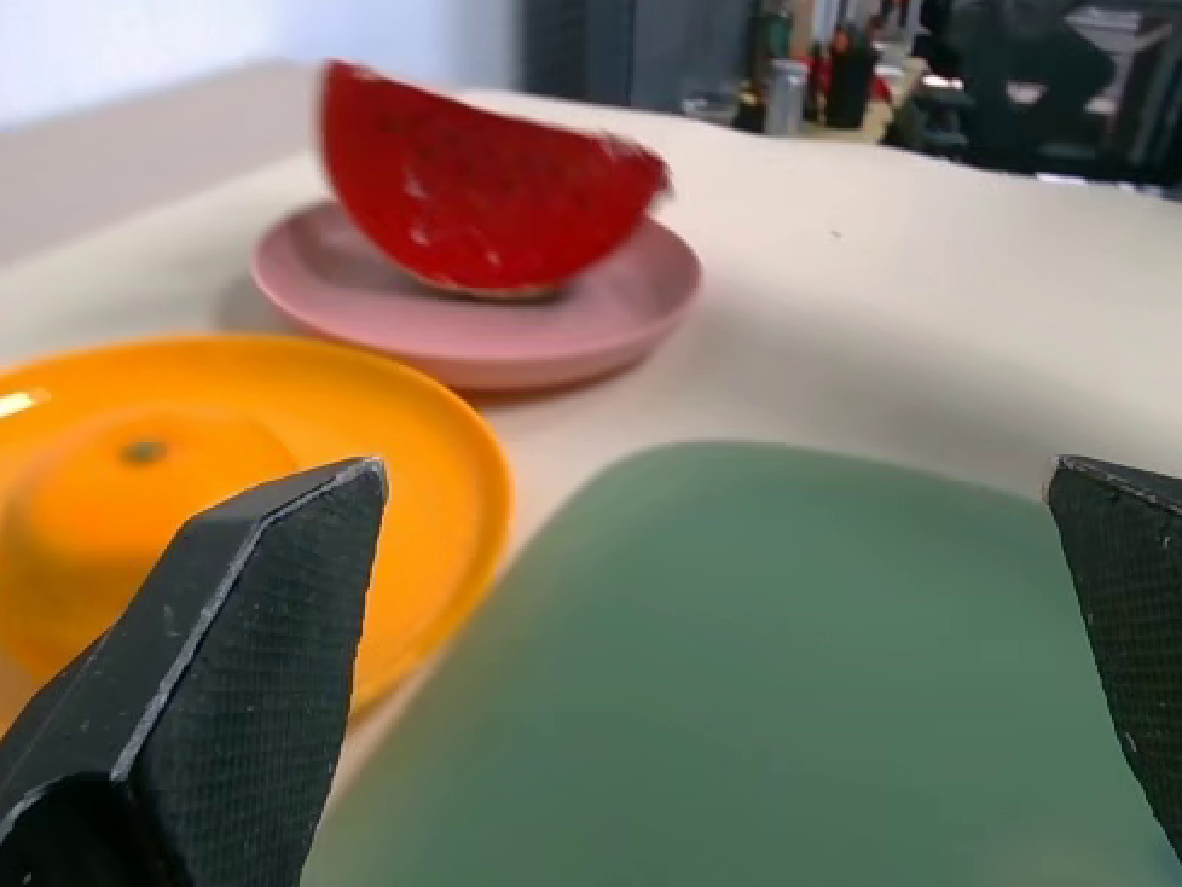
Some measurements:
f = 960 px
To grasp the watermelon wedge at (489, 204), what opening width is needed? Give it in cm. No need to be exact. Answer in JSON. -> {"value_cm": 8}
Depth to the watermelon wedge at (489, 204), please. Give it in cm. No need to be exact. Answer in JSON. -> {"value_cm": 40}
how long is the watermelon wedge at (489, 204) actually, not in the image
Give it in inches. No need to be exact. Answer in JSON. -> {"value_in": 5}
